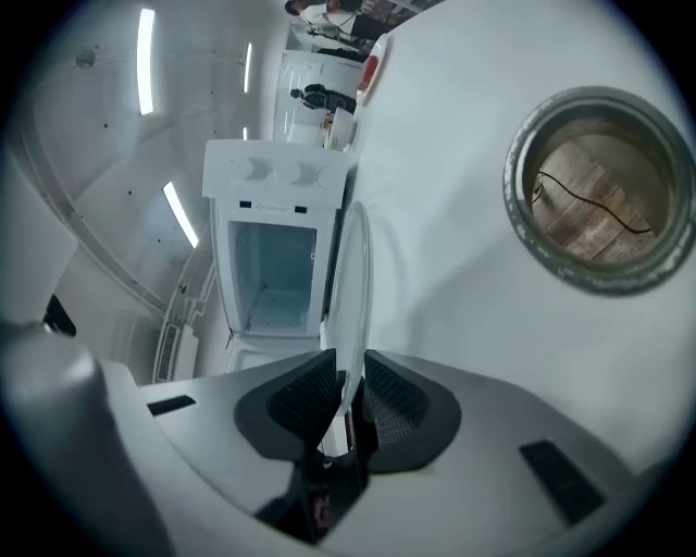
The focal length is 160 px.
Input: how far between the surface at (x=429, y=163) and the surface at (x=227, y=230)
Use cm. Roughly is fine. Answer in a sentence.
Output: A string stretched from the surface at (x=429, y=163) to the surface at (x=227, y=230) would measure 34 cm.
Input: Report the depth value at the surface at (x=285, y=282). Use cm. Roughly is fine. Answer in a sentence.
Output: The surface at (x=285, y=282) lies at roughly 59 cm from the camera.
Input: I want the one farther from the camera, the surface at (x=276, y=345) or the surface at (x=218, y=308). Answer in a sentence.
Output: Measured from the camera, the farther of the surface at (x=276, y=345) and the surface at (x=218, y=308) is the surface at (x=218, y=308).
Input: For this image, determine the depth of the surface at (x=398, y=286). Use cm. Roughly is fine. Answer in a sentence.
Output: From the lens, the surface at (x=398, y=286) is about 13 cm away.
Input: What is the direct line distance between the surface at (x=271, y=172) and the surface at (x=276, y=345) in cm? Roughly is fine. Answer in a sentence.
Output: The surface at (x=276, y=345) lies at a distance from the surface at (x=271, y=172) of about 37 cm.
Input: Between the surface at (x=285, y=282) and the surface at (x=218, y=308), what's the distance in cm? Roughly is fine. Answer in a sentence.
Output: The 3D distance between the surface at (x=285, y=282) and the surface at (x=218, y=308) comes to 334 cm.
